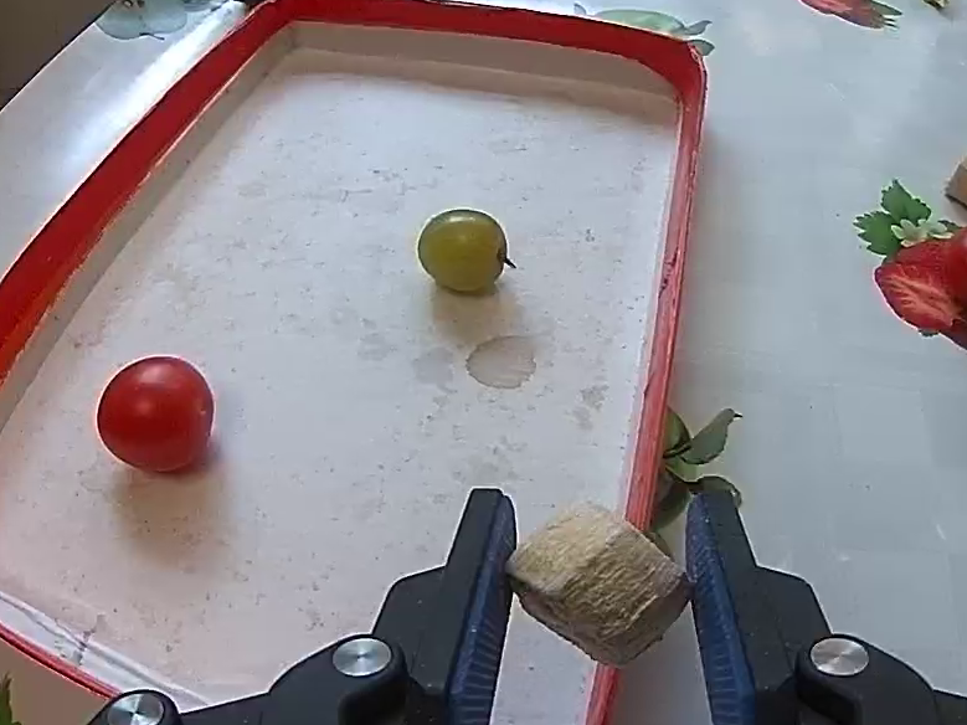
**Question:** camera-relative depth of the small tan cube-like block located at (x=590, y=577) versus the red tomato located at (x=155, y=410): farther or closer?
**Answer:** Closer.

**Question:** Could you work out how the small tan cube-like block located at (x=590, y=577) must move to reach the green tomato located at (x=459, y=247), in terms of the camera's left/right, up/down and forward/back?
**Answer:** Left by 0.041 m, up by 0.058 m, forward by 0.125 m.

**Question:** Which direction, right or left, gets the green tomato located at (x=459, y=247) over to the red tomato located at (x=155, y=410)?
**Answer:** Left.

**Question:** If the robot picked up the small tan cube-like block located at (x=590, y=577) and carried it over to the red tomato located at (x=155, y=410), would it move up or down in the image?
**Answer:** Up.

**Question:** Would the green tomato located at (x=459, y=247) be too wide to fit between fingers spread 0.056 m apart?
**Answer:** No.

